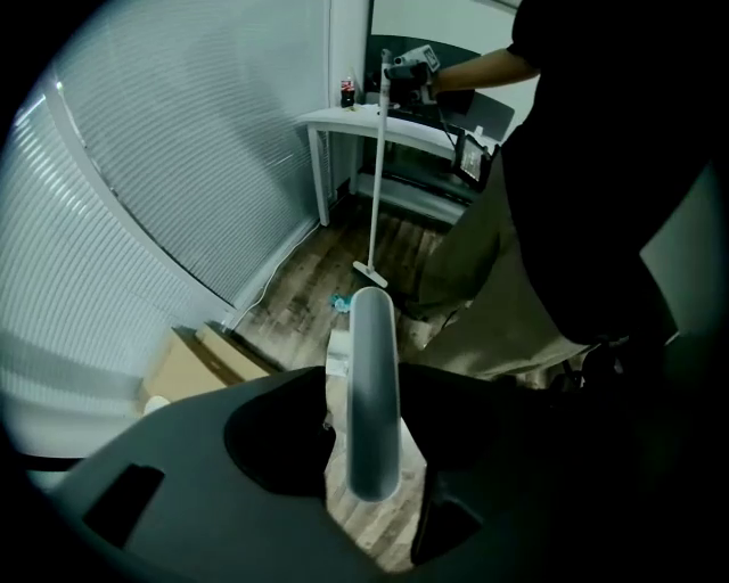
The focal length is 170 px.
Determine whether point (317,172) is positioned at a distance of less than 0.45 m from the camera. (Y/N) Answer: N
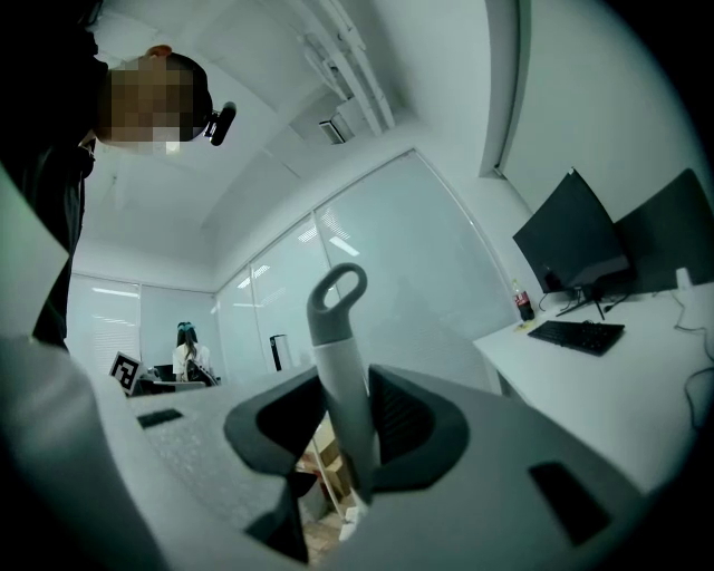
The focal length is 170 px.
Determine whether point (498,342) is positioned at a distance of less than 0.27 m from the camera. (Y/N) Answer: N
